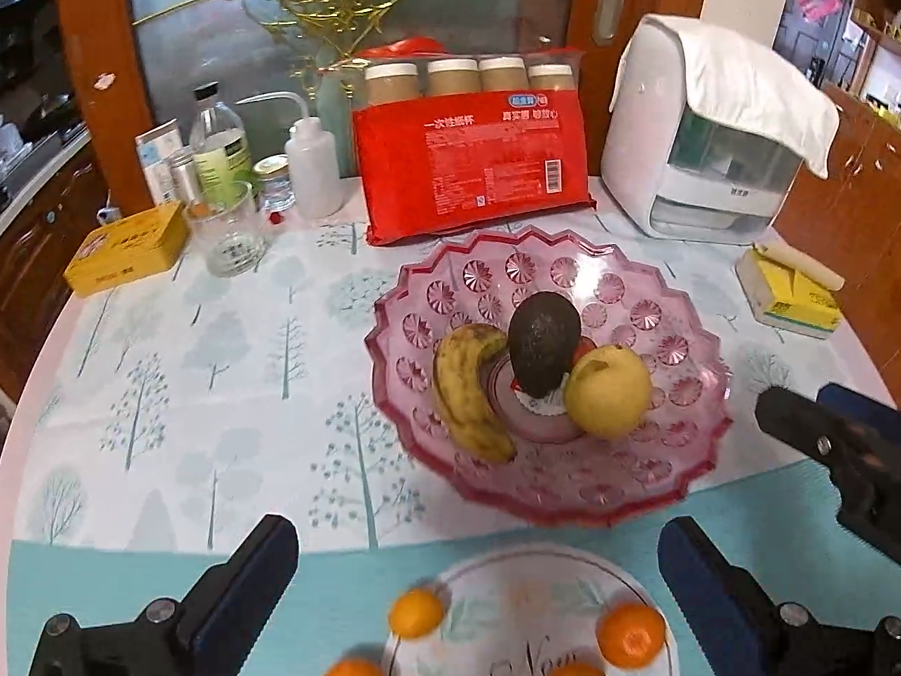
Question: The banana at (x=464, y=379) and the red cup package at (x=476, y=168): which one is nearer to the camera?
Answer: In the comparison between the banana at (x=464, y=379) and the red cup package at (x=476, y=168), the closer to the camera is the banana.

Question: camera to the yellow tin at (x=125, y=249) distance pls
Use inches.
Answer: From the viewpoint of this photo, the yellow tin at (x=125, y=249) is 15.3 in away.

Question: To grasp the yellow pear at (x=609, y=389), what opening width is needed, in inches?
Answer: The true width of the yellow pear at (x=609, y=389) is 2.6 in.

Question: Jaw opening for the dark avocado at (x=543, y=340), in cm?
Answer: The dark avocado at (x=543, y=340) has a width of 5.5 cm.

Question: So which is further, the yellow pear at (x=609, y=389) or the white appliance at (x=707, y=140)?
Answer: Between the yellow pear at (x=609, y=389) and the white appliance at (x=707, y=140), the greater distance from the camera belongs to the white appliance.

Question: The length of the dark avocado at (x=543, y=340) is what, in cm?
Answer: The maximum extent of the dark avocado at (x=543, y=340) is roughly 8.3 cm.

